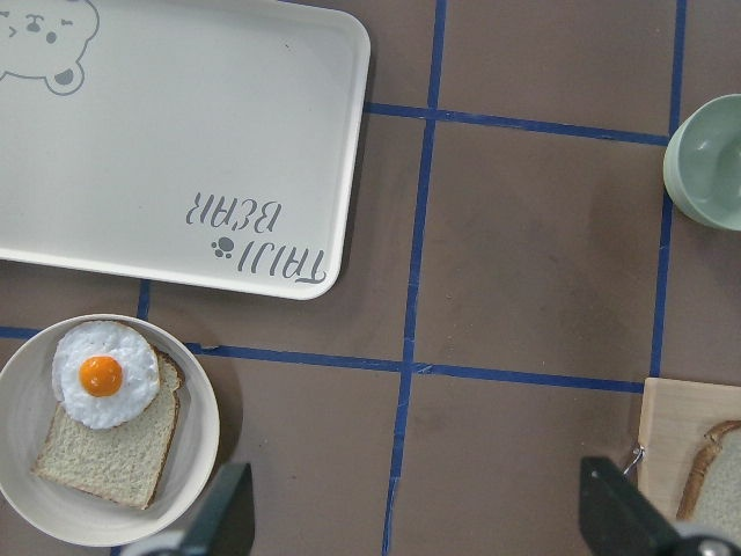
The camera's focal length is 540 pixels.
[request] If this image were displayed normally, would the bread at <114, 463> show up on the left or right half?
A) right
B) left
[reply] B) left
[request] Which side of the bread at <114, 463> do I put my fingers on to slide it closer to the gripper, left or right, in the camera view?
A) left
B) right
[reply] A) left
